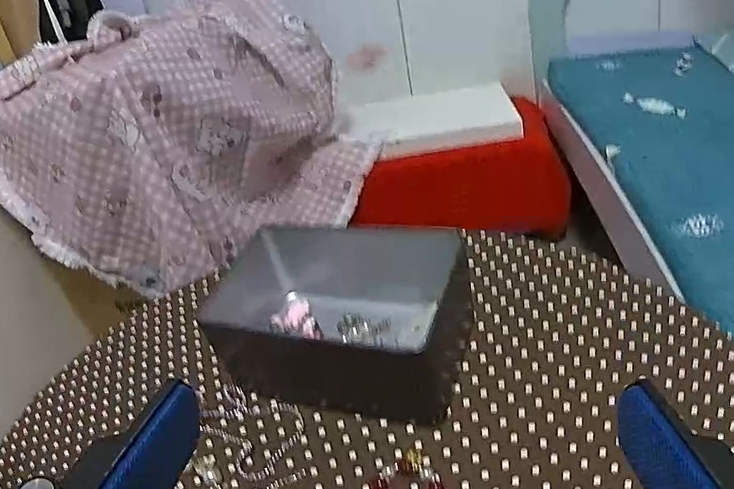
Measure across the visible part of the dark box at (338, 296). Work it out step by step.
Real size ≈ 11.3 cm
Edge pixels: (320, 406), (350, 229)
Apparent size = √((350 - 320)² + (406 - 229)²) = 180 px
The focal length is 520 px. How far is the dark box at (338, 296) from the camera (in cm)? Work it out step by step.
Distance = focal length × real size / apparent size = 520 × 11.3 / 180 = 32.6 cm
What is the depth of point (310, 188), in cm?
127.9
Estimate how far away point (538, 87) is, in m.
1.494
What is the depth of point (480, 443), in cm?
26.7
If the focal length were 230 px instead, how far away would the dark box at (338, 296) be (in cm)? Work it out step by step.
Distance = focal length × real size / apparent size = 230 × 11.3 / 180 = 14.4 cm
